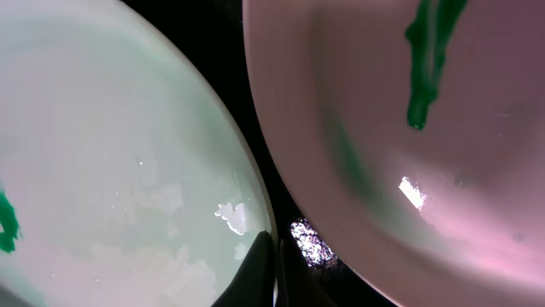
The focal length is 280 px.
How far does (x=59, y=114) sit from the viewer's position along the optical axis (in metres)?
0.11

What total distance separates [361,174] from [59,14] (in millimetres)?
113

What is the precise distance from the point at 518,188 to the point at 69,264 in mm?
188

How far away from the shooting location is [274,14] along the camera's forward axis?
0.223 feet

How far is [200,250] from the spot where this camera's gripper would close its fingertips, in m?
0.04

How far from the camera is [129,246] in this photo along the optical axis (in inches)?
4.93

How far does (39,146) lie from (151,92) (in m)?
0.06

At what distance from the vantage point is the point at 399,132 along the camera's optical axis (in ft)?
0.26

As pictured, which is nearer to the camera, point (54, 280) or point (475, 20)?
point (475, 20)

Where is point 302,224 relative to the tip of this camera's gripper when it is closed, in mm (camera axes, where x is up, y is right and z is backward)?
(8, 12, -9)

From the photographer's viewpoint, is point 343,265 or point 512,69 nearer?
point 512,69

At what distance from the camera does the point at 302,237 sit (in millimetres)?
106

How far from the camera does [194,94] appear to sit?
0.302ft

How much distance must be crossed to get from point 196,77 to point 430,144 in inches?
2.94

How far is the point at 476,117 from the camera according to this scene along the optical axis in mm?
74

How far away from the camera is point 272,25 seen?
6.8 cm

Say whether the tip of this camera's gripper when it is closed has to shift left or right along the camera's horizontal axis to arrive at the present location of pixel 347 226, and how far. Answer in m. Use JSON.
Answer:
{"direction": "right", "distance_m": 0.025}

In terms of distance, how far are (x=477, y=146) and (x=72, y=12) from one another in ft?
0.43

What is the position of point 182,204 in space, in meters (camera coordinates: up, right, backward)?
(-0.021, -0.035, -0.112)

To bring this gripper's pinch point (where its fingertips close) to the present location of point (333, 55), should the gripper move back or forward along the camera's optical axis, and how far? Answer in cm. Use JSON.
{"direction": "back", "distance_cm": 1.9}

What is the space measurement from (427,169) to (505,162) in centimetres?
1.9

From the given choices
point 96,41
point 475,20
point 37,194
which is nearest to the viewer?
point 475,20

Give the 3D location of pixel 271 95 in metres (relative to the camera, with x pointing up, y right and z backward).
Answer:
(0.015, 0.000, -0.073)

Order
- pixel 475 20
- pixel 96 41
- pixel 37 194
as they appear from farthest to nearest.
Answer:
pixel 37 194 > pixel 96 41 > pixel 475 20

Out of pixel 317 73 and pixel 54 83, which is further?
pixel 54 83

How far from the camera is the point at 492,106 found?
0.07m

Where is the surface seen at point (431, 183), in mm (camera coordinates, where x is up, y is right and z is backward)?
(-9, 48, -82)
